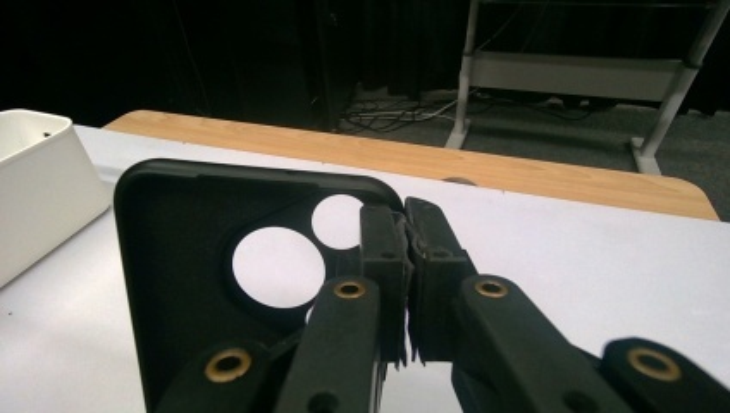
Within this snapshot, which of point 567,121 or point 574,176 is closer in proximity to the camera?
point 574,176

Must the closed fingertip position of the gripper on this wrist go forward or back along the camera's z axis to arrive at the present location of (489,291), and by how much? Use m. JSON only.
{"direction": "back", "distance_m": 0.043}

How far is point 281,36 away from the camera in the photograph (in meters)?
1.44

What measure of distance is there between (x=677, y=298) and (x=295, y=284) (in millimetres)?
285

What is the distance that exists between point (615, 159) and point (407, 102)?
1.04 metres

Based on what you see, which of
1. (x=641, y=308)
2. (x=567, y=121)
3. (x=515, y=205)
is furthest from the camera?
(x=567, y=121)

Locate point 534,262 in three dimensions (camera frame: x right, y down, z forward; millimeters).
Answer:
(139, 46, 304)

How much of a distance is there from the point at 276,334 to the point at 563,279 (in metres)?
0.26

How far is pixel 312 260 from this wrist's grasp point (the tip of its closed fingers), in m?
0.22

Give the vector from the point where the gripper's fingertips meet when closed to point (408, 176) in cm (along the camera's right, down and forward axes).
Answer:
(3.9, -3.9, 29.2)

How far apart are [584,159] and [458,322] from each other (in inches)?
69.49

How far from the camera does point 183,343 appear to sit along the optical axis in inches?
3.77

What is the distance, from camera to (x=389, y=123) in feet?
6.27

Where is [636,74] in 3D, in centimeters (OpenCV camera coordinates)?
(101.2, -49.0, 138.2)

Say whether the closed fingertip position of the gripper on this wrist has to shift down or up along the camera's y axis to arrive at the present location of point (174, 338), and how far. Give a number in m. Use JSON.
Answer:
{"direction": "down", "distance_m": 0.027}

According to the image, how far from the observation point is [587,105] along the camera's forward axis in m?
1.85

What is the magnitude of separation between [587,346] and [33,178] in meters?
0.45

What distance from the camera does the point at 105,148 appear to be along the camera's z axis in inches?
19.23

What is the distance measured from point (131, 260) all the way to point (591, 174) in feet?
1.52

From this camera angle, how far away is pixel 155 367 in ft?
0.32

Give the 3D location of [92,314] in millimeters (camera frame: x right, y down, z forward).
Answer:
(-211, 84, 289)

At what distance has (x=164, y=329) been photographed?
9.4 cm

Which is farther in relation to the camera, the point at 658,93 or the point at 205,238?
the point at 658,93

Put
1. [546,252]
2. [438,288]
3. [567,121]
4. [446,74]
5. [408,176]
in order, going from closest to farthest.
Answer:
1. [438,288]
2. [546,252]
3. [408,176]
4. [567,121]
5. [446,74]

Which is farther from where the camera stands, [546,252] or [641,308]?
[546,252]

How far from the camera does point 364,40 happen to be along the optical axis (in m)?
2.01

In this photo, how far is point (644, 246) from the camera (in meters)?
0.31
